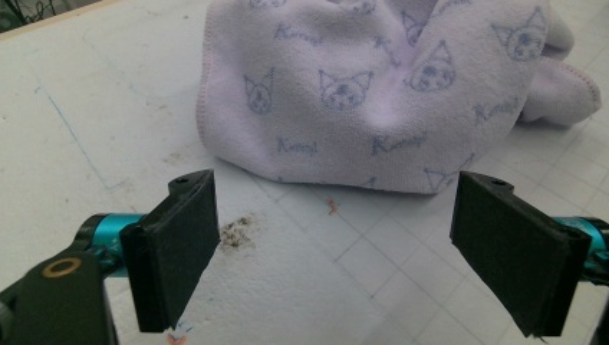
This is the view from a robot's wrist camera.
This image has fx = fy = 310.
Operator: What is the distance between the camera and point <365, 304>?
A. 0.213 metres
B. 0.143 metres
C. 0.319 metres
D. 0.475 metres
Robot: B.
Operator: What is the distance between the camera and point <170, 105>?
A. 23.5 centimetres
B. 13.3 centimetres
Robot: A.
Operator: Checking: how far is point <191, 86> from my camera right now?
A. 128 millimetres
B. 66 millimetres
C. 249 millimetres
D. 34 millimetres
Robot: C.
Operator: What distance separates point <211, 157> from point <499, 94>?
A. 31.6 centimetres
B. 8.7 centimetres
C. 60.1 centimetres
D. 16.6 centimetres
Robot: D.
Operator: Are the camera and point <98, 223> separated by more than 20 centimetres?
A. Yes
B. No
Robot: B.
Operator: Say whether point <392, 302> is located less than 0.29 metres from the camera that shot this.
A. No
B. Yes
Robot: B.
